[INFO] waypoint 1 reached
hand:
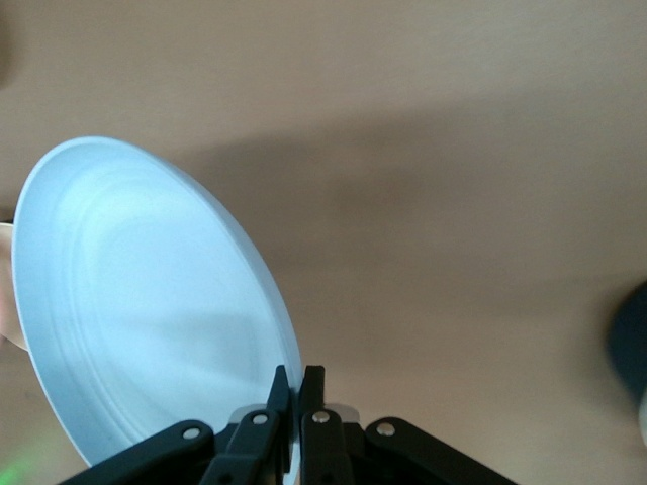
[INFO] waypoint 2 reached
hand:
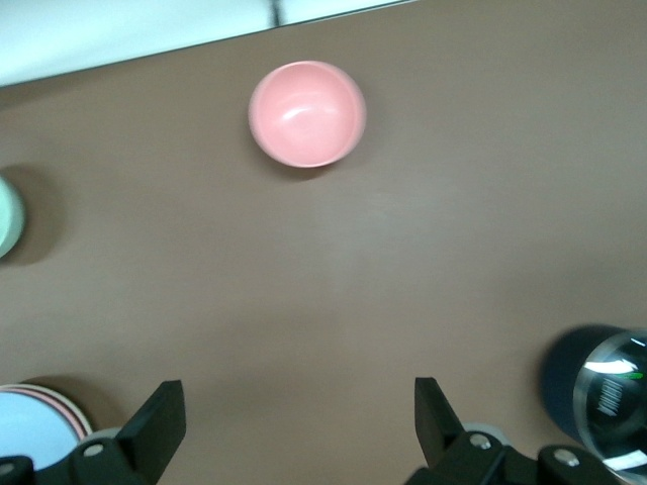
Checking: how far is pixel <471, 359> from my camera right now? 51.9 centimetres
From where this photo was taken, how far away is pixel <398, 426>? 51.1 centimetres
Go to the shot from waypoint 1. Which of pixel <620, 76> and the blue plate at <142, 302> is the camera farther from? pixel <620, 76>
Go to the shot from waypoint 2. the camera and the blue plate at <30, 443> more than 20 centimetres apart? yes
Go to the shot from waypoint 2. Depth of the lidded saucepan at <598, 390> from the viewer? 45.0 centimetres
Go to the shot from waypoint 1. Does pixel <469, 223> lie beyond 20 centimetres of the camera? yes
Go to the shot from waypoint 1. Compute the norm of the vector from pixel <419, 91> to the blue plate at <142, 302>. 27.1 centimetres
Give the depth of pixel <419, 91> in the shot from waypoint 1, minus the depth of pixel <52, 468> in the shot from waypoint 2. 22.9 centimetres
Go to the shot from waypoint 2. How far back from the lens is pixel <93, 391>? 50.7 centimetres
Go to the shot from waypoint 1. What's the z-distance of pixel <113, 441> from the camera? 23.3 centimetres
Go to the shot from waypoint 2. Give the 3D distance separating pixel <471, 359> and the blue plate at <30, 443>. 55.6 centimetres
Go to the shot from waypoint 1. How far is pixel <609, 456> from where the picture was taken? 41.0 centimetres
